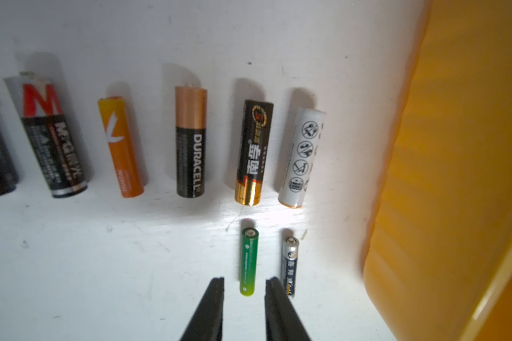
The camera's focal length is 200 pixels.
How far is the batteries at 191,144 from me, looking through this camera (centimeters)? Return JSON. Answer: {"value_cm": 8.9}
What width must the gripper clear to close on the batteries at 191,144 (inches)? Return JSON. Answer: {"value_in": 0.5}
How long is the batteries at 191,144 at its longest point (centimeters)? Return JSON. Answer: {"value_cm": 4.7}
